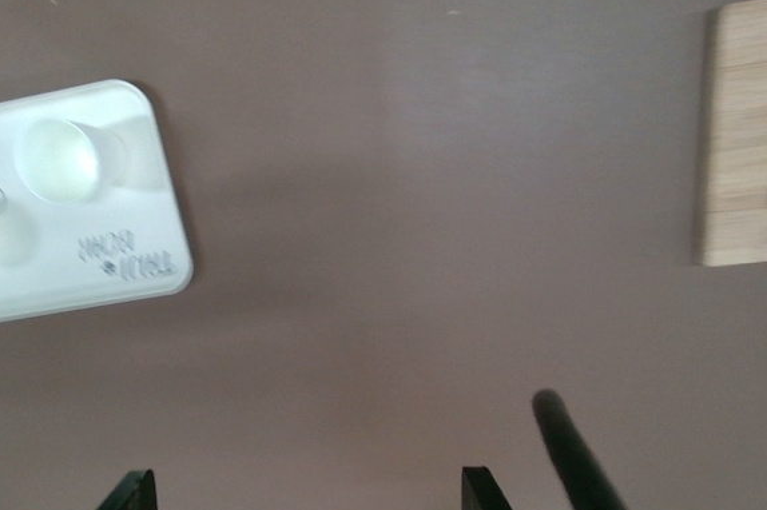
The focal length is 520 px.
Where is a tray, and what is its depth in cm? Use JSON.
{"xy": [139, 265], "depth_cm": 56.6}
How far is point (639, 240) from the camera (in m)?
0.52
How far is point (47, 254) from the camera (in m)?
0.57
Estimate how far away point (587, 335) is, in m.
0.55
